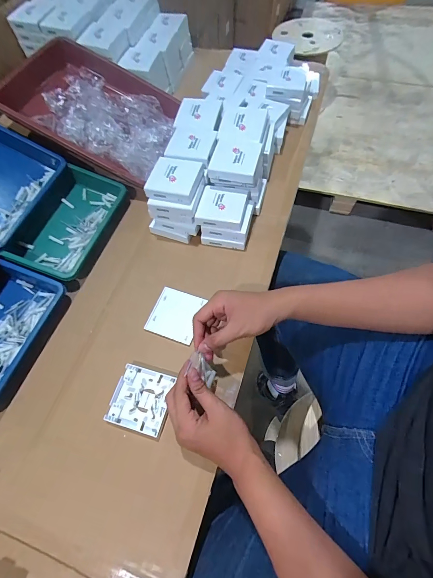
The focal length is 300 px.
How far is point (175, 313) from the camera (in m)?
0.513
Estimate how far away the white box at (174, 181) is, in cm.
53.6
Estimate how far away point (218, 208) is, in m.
0.547
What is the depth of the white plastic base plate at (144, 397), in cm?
45.5
